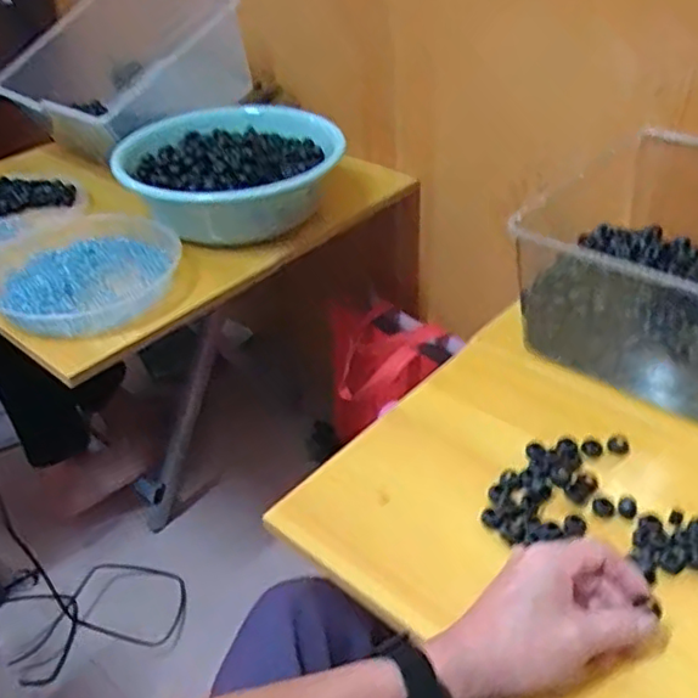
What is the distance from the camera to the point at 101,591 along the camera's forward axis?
3.439 feet

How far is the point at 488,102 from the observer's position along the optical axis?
38.82 inches

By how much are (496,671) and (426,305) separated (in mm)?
800

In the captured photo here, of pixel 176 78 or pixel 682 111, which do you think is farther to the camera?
pixel 176 78

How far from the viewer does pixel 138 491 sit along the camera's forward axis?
1125 millimetres

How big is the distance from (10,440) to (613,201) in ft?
3.750

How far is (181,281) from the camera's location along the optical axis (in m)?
0.844

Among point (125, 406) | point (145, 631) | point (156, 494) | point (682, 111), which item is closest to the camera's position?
point (682, 111)

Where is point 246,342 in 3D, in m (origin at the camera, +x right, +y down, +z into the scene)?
(-0.206, -0.013, 1.439)

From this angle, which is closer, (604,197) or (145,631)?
(604,197)

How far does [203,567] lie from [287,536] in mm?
572

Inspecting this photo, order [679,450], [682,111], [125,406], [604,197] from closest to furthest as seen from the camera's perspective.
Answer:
[679,450]
[682,111]
[604,197]
[125,406]

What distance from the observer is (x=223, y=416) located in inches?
58.57

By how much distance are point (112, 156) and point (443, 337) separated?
1.739 feet

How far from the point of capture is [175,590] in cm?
106.3

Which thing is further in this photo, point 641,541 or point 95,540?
point 95,540

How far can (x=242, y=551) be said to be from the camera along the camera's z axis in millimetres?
1081

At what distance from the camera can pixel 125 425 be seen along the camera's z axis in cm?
124.8

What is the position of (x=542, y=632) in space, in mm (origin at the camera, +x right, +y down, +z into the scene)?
(116, 170, 429)

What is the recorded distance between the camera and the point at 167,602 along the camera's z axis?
1.046 metres

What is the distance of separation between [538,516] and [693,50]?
1.752 feet

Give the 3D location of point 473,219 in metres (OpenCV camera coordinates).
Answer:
(0.188, -0.196, 1.083)

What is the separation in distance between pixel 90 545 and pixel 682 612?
92.8 centimetres
